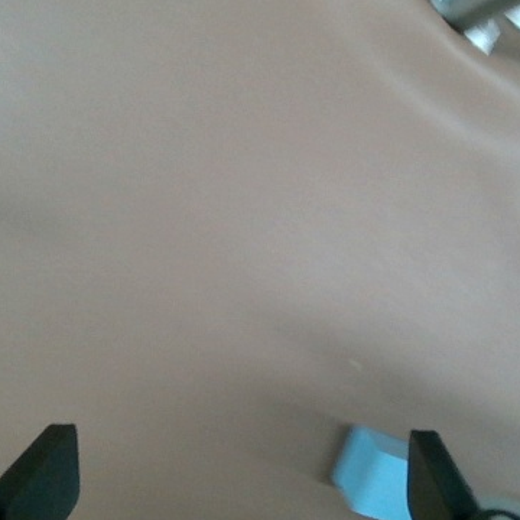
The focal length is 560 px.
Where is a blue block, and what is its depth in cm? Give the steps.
Location: (369, 474)
Opposite edges: (367, 516), (393, 438)
Apparent size = √((393 − 367)² + (516 − 438)²) = 82 px
Actual size ≈ 7.3 cm
Distance = focal length × actual size / apparent size = 560 × 7.3 / 82 = 49.9 cm
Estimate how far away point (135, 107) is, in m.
0.47
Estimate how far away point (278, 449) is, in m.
0.52
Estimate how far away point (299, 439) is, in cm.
52.6
